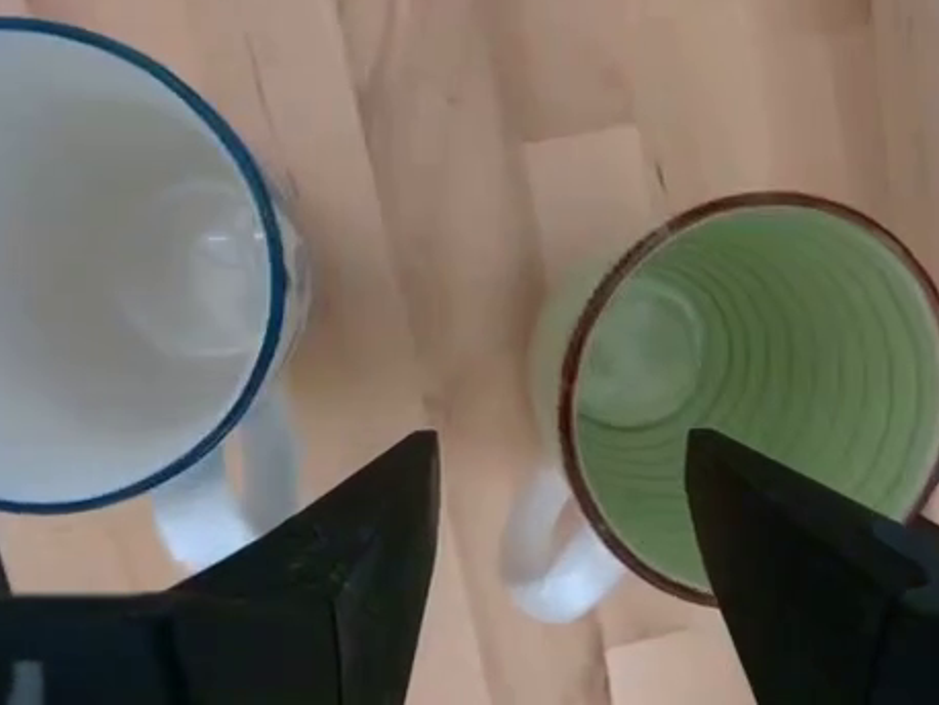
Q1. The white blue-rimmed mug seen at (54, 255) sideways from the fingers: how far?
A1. 0.128 m left

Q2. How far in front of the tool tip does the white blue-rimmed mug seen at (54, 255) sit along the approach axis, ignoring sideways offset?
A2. Roughly 0.073 m

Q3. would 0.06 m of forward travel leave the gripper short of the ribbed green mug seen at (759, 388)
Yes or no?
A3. Yes

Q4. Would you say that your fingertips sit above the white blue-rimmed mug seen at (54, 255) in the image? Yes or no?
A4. No

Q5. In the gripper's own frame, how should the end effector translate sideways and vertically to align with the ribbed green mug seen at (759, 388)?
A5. 0.066 m right and 0.029 m down

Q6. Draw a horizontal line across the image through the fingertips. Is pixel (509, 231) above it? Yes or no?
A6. Yes

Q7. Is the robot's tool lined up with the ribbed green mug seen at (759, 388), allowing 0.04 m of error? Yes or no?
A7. No

